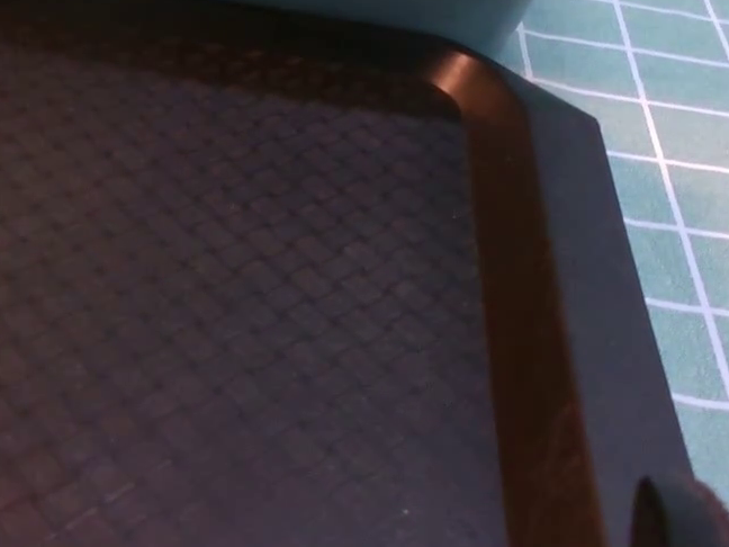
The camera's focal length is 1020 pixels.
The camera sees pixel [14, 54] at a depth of 34.8 centimetres.
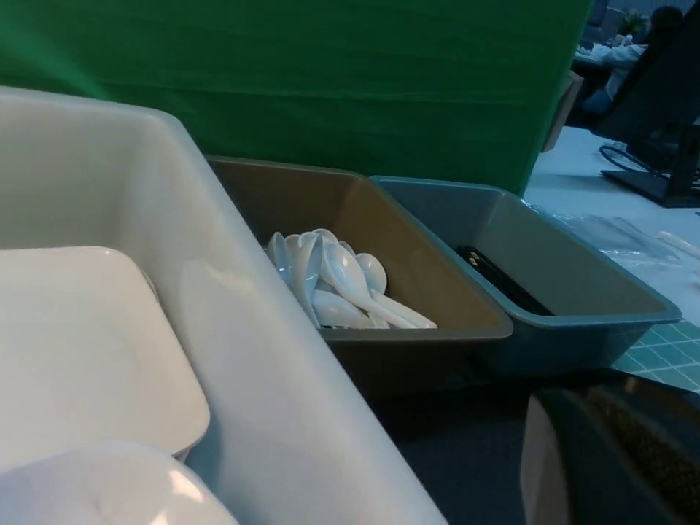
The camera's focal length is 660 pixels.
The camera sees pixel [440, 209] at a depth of 81.8 centimetres.
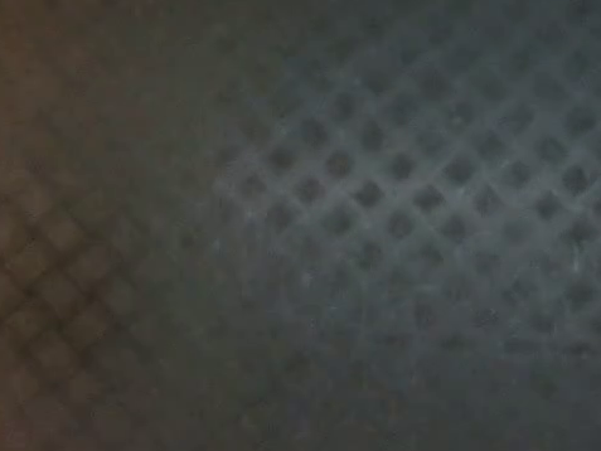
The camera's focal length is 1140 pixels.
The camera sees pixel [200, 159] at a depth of 28.0 centimetres.
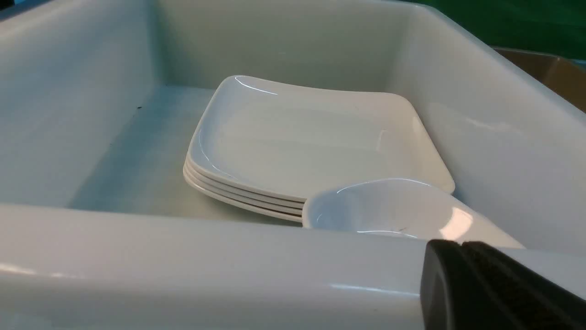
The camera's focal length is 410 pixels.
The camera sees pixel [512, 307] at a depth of 8.3 centimetres.
